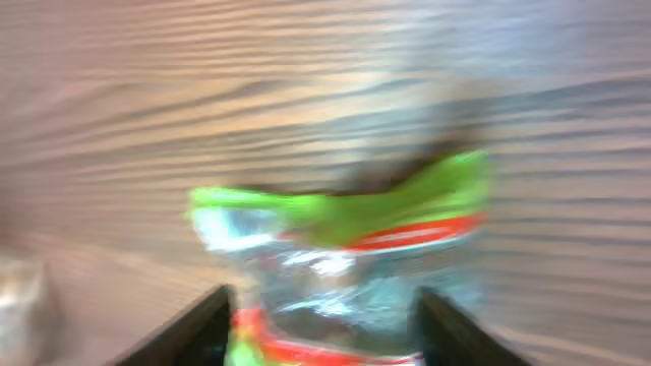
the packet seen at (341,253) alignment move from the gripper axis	Right by 8 millimetres, down by 23 millimetres.
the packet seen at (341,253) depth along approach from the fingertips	55 millimetres.
